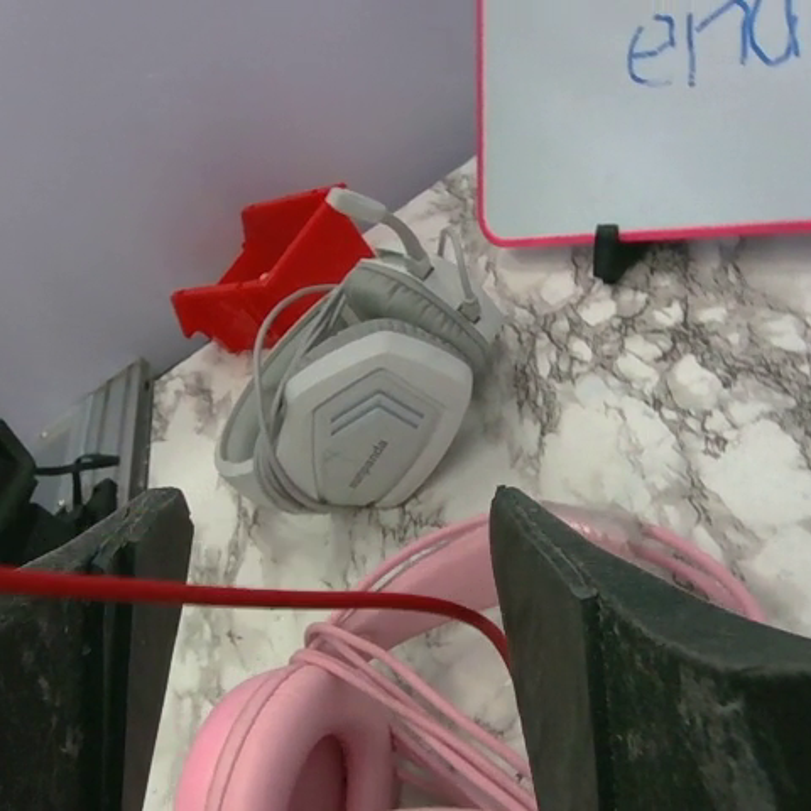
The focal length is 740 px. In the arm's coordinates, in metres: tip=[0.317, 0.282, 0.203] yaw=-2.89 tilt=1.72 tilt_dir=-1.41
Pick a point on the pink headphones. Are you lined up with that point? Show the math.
Pink headphones: pixel (320, 735)
Going straight down, the gripper lands: below the image
Gap right in the image ≈ -0.081 m
Gap up in the image ≈ 0.022 m
Image right, in the arm's axes = (cos(yaw), sin(yaw)) = (cos(-2.89), sin(-2.89)) = (-0.969, -0.249)
Image up, in the arm's axes = (-sin(yaw), cos(yaw)) = (0.249, -0.969)
Move = gap right * image right + gap up * image up = -0.081 * (-0.969, -0.249) + 0.022 * (0.249, -0.969) = (0.084, -0.001) m
Target = tip + move = (0.317, 0.282) + (0.084, -0.001) = (0.401, 0.281) m
Distance to move = sqrt(0.084^2 + (-0.001)^2) = 0.084 m
Lined up (within 0.02 m)? 0.084 >= 0.02, so no
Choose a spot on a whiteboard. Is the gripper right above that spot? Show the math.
Whiteboard: pixel (688, 119)
Going straight down, the gripper lands: below the image
Gap right in the image ≈ 0.145 m
Gap up in the image ≈ 0.300 m
Image right, in the arm's axes = (cos(yaw), sin(yaw)) = (cos(-2.89), sin(-2.89)) = (-0.969, -0.249)
Image up, in the arm's axes = (-sin(yaw), cos(yaw)) = (0.249, -0.969)
Move = gap right * image right + gap up * image up = 0.145 * (-0.969, -0.249) + 0.300 * (0.249, -0.969) = (-0.066, -0.327) m
Target = tip + move = (0.317, 0.282) + (-0.066, -0.327) = (0.251, -0.045) m
Distance to move = sqrt((-0.066)^2 + (-0.327)^2) = 0.334 m
Lined up (within 0.02 m)? 0.334 >= 0.02, so no
